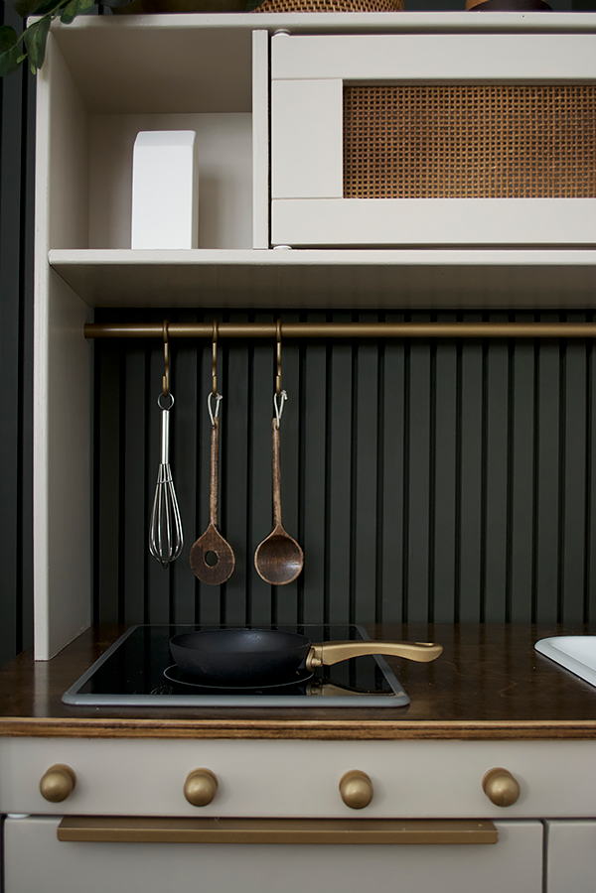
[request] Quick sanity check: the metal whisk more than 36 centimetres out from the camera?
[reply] Yep
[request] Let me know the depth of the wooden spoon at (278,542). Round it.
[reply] 89 centimetres
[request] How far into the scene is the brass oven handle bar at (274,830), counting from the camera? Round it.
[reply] 64 centimetres
